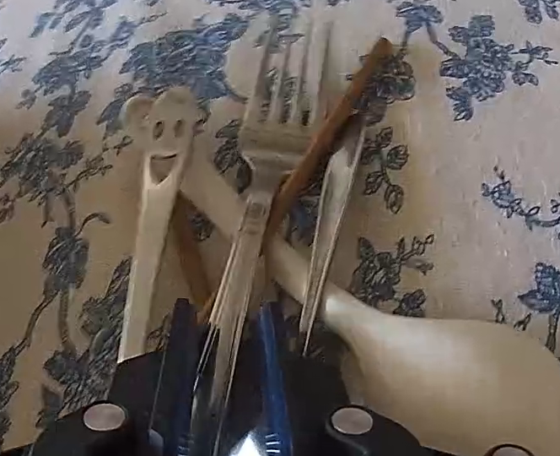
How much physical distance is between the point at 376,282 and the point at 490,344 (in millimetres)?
38

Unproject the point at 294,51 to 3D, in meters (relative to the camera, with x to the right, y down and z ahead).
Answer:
(0.006, -0.066, 0.189)

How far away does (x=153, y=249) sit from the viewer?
0.473 feet

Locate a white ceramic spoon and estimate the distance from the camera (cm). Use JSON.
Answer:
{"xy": [450, 374], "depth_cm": 11.4}

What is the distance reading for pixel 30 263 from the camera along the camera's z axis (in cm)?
16.0

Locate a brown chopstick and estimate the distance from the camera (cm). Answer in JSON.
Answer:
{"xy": [339, 111], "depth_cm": 17.1}

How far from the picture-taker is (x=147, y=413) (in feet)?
0.265

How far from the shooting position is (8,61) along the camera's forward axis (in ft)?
0.715

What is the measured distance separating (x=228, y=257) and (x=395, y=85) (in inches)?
3.29

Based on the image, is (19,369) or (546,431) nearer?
(546,431)

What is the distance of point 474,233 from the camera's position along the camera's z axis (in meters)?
0.144

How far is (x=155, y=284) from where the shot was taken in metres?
0.143

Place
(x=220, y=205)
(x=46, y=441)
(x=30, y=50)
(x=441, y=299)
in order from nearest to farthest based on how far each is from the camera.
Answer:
(x=46, y=441) < (x=441, y=299) < (x=220, y=205) < (x=30, y=50)

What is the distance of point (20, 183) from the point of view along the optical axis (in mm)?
177

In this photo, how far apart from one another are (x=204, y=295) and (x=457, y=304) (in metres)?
0.070

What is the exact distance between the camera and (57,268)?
0.158m

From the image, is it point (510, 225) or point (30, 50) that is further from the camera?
point (30, 50)

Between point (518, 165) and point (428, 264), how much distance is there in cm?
4.6

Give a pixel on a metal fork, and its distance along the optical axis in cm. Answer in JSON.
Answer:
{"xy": [281, 102], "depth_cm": 17.7}

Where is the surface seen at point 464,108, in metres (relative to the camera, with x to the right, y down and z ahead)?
(0.063, -0.039, 0.165)
